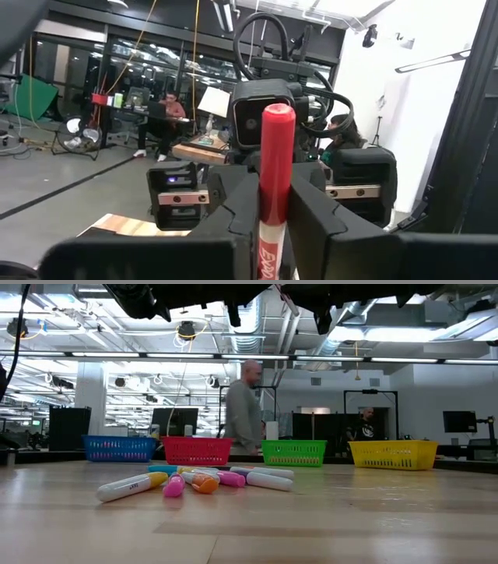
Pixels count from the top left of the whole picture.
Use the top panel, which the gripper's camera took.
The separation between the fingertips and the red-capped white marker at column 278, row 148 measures 33mm.
